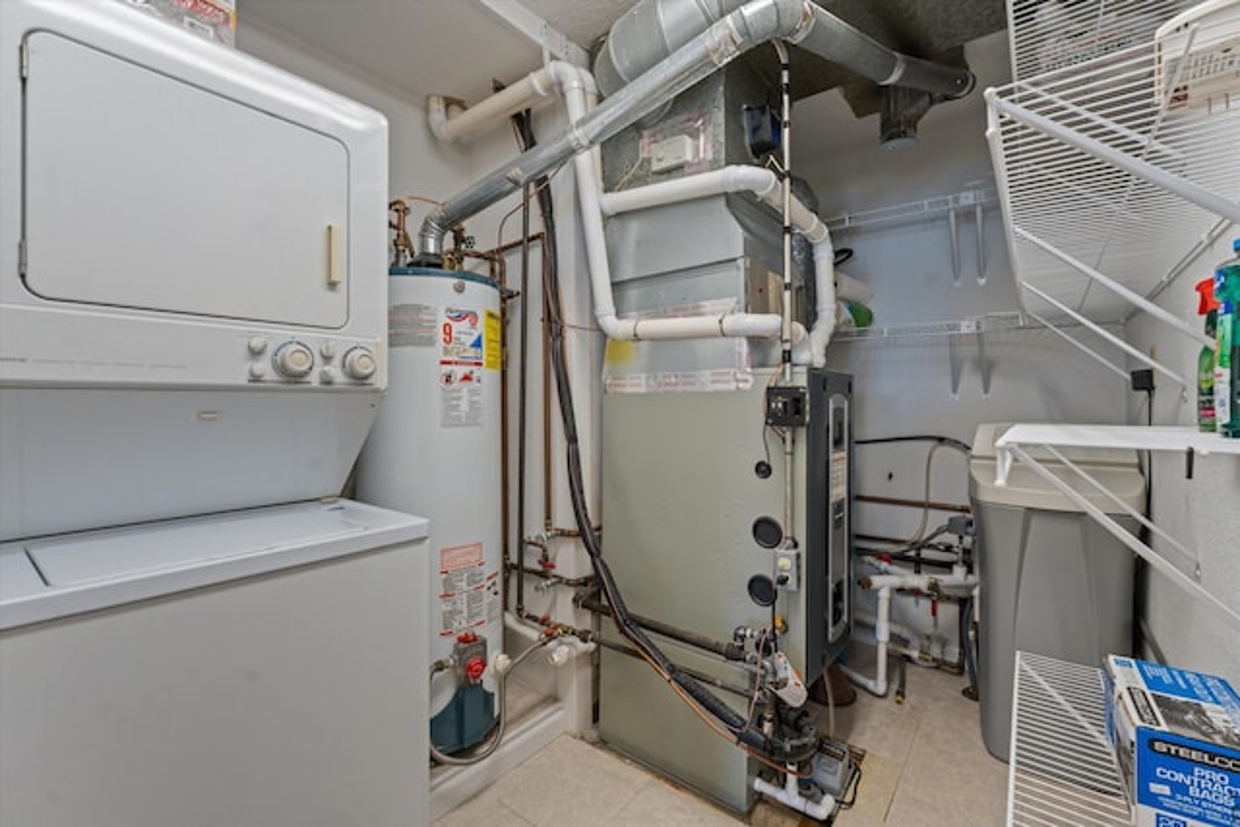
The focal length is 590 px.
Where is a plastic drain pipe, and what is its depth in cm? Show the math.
Pixel: (886, 616)
Edges: (853, 682), (960, 568)
Span in pixels = √((960 − 853)² + (682 − 568)²) = 156 px
Actual span ≈ 56.1 cm
Distance = focal length × actual span / span in pixels = 590 × 56.1 / 156 = 212.2 cm
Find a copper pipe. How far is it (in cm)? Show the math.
Pixel: (547, 403)
Edges: (545, 243), (547, 529)
Span in pixels = √((547 − 545)² + (529 − 243)²) = 286 px
Actual span ≈ 96.7 cm
Distance = focal length × actual span / span in pixels = 590 × 96.7 / 286 = 199.5 cm
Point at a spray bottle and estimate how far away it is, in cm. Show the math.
Pixel: (1208, 357)
Edges: (1206, 430), (1209, 277)
Span in pixels = √((1209 − 1206)² + (430 − 277)²) = 153 px
Actual span ≈ 24.9 cm
Distance = focal length × actual span / span in pixels = 590 × 24.9 / 153 = 96.0 cm
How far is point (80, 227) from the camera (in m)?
1.00
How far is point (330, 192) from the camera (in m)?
1.24
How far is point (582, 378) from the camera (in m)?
1.95
